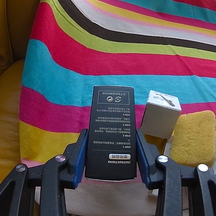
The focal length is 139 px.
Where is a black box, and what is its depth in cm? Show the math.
Pixel: (112, 131)
Edges: (88, 132), (135, 134)
Apparent size = sqrt((135 - 88)^2 + (134 - 132)^2) = 47 px
Real size: about 3.6 cm
Depth = focal length * real size / apparent size = 139 * 3.6 / 47 = 10.6 cm
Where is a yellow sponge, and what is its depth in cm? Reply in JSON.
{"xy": [194, 138], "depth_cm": 11.4}
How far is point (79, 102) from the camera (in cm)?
20.6
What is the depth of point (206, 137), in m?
0.105
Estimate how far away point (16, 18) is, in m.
0.202
